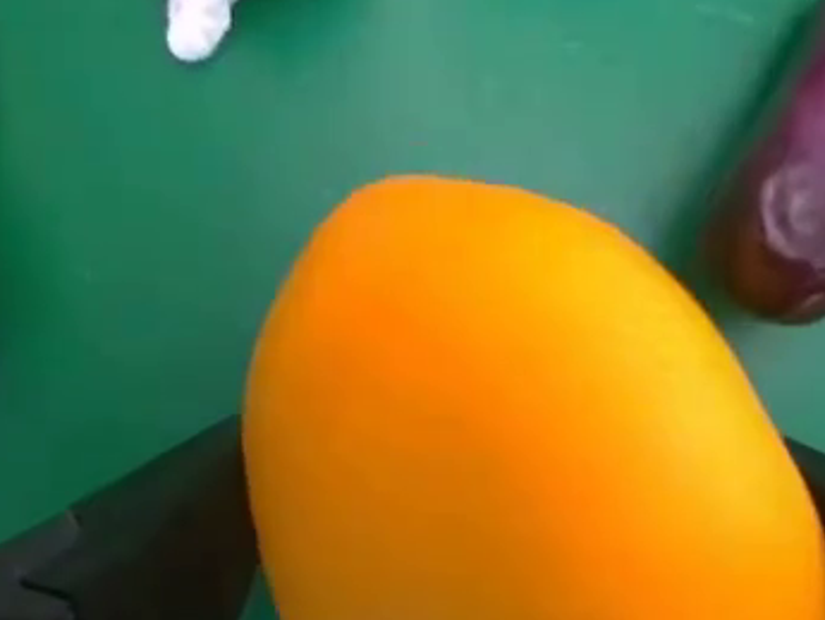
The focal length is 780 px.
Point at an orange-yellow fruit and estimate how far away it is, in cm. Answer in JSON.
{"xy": [541, 544], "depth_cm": 6.7}
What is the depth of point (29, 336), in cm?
11.5
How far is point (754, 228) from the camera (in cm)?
9.3
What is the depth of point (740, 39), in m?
0.119
